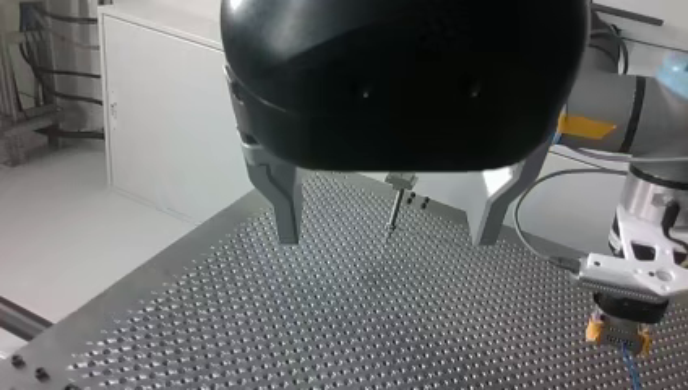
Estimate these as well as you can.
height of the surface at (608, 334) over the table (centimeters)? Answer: 9.2
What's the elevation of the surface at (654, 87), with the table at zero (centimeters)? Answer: 36.4
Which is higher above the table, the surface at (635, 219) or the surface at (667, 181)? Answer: surface at (667, 181)
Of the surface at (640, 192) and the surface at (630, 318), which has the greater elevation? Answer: surface at (640, 192)
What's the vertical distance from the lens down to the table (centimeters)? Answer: 43.5
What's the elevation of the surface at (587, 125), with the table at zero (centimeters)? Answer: 31.8
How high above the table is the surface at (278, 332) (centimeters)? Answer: 0.0
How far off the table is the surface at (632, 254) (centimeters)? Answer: 22.5
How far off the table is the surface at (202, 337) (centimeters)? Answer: 0.0
